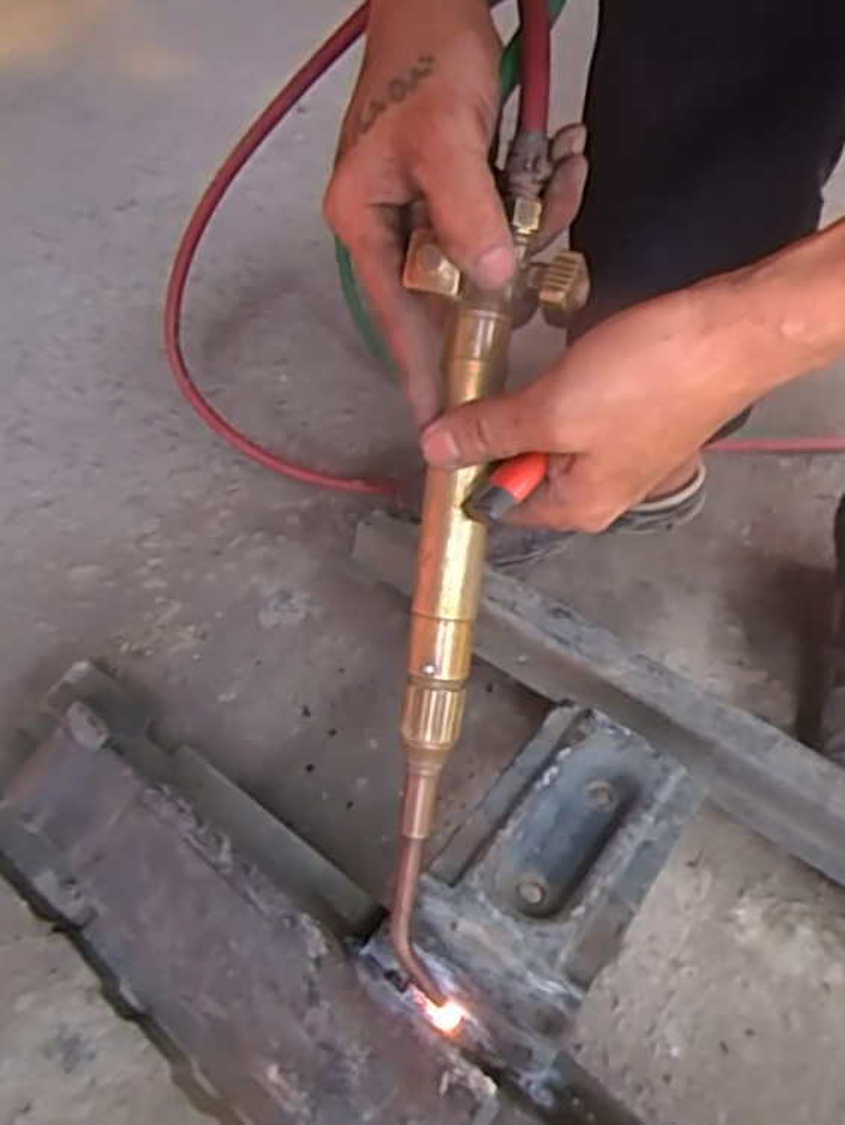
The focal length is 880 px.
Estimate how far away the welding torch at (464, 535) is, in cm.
34.8
